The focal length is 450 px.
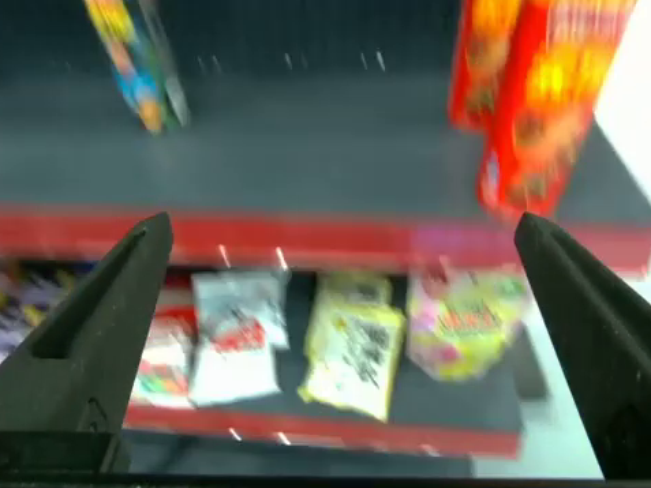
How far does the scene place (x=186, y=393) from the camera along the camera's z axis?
0.727 meters

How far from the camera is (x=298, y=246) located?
0.399m

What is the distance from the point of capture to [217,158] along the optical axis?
473 millimetres

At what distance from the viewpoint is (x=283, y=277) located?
84.7 cm

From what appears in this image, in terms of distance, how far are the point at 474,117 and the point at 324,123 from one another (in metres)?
0.161

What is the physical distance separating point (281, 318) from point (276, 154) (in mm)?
406

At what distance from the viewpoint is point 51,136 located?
531mm

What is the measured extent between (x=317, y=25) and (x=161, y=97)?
0.222 meters

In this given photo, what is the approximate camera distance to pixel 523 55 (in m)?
0.295

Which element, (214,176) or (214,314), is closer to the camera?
(214,176)

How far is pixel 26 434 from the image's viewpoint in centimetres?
6.2

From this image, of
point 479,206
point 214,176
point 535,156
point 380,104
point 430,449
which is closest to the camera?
point 535,156

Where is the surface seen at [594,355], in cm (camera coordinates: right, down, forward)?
(5.4, 2.2, 9.3)

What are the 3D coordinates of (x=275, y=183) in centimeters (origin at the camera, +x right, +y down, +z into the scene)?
(-4.8, -5.8, 43.2)

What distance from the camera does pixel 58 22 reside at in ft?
1.960

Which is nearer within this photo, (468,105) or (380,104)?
(468,105)

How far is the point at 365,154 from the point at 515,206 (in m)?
0.160

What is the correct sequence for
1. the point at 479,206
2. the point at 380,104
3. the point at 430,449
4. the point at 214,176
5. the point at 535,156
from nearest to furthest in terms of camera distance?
1. the point at 535,156
2. the point at 479,206
3. the point at 214,176
4. the point at 380,104
5. the point at 430,449

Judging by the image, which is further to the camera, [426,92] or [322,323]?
[322,323]

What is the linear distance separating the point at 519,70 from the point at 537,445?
3.730ft

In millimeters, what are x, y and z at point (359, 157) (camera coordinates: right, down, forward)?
(35, -88, 460)

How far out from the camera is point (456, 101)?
1.582ft

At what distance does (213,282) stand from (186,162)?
38.0 cm
